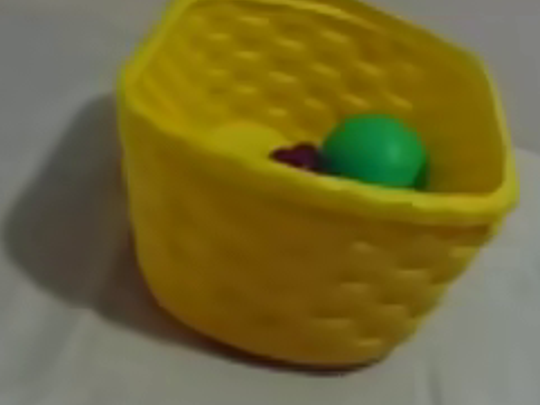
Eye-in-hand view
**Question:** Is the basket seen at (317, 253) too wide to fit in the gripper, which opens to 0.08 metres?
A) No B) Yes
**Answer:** B) Yes

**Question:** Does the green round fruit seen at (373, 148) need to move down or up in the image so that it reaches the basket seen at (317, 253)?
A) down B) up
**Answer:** A) down

